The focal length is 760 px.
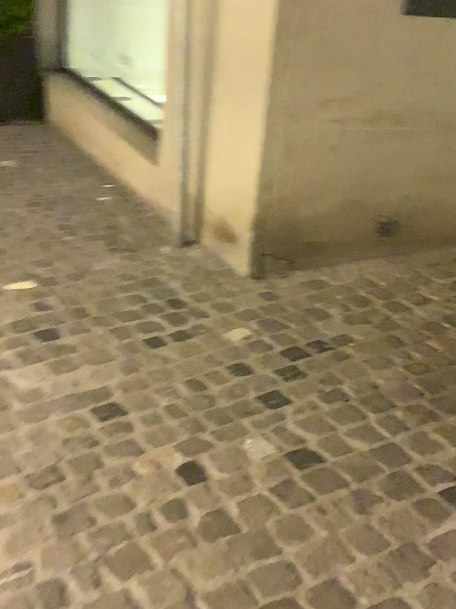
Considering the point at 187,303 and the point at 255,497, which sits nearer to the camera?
the point at 255,497

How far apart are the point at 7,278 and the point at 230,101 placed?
44.8 inches

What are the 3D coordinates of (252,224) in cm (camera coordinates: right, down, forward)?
(10, -32, 304)

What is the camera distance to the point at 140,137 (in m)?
4.45

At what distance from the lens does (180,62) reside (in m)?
3.32

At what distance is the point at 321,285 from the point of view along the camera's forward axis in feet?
9.89

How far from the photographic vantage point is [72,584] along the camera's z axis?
1.57 metres

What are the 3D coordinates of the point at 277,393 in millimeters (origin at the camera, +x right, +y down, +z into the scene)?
(149, 267, 2273)

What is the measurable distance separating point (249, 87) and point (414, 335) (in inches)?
44.0

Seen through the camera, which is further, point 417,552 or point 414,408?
point 414,408

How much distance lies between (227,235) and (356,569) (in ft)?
5.91

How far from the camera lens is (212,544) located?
5.55 ft

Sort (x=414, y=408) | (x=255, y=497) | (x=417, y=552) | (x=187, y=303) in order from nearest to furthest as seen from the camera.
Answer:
(x=417, y=552) < (x=255, y=497) < (x=414, y=408) < (x=187, y=303)

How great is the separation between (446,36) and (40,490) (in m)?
2.19

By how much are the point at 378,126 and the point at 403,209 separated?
388 mm

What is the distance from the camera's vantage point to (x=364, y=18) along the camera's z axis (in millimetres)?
2766

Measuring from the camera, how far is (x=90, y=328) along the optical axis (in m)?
2.67

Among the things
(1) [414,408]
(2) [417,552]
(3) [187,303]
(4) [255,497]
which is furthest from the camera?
(3) [187,303]

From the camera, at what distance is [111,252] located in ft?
11.0

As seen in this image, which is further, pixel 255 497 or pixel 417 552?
pixel 255 497

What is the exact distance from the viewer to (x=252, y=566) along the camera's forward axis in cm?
164

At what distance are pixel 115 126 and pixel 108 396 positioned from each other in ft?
9.27

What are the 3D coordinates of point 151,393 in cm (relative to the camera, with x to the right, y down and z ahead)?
(-23, 27, 226)
